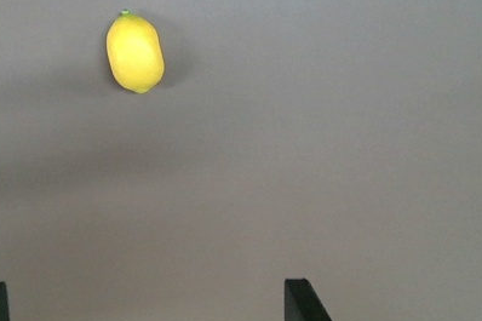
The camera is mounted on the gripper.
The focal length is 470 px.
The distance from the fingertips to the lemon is 366 mm.
